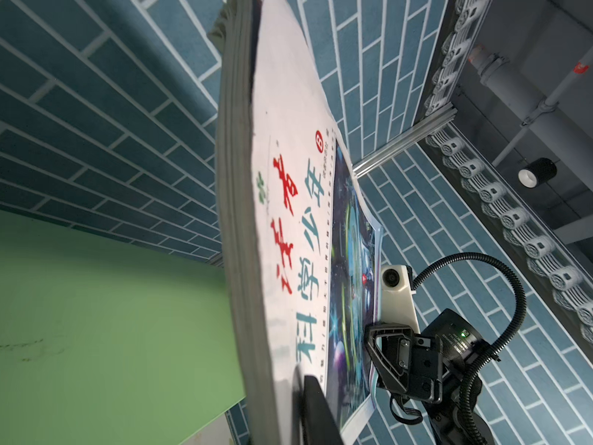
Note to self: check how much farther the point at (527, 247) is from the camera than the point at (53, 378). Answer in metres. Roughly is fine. 0.46
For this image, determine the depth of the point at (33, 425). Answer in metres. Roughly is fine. 0.13
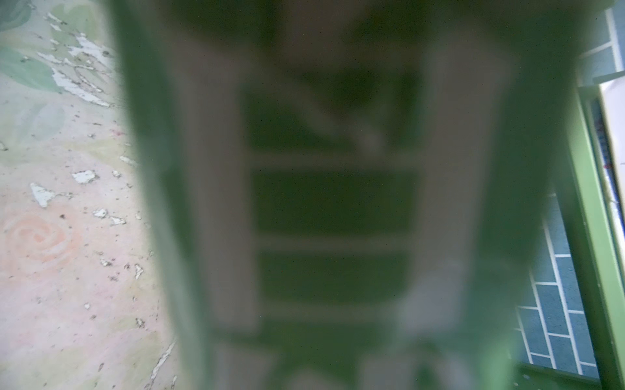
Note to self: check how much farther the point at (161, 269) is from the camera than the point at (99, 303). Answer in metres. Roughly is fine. 0.03
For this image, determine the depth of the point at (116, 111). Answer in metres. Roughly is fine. 0.18
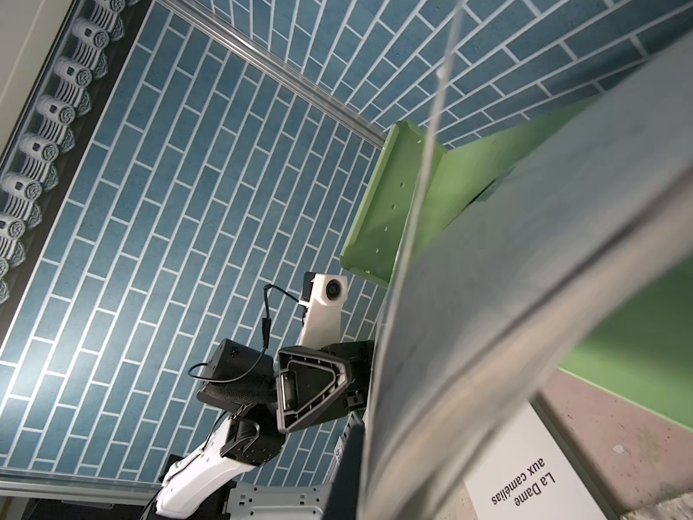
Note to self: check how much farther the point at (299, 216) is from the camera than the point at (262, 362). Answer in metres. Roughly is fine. 0.49
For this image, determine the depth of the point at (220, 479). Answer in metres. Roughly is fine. 0.38
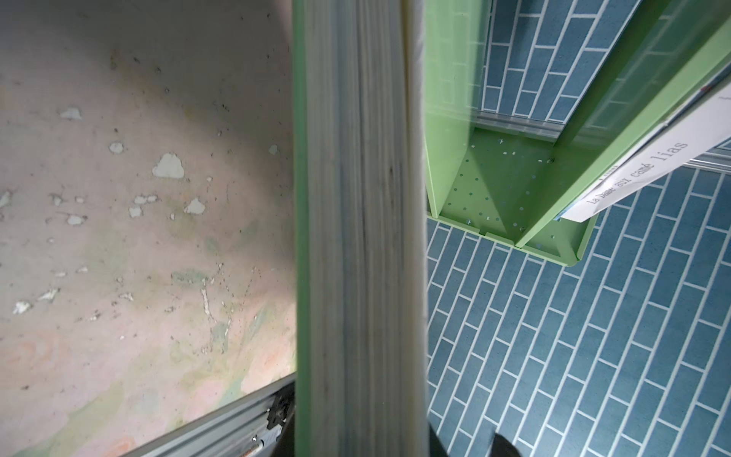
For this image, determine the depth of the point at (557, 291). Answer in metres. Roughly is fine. 0.65
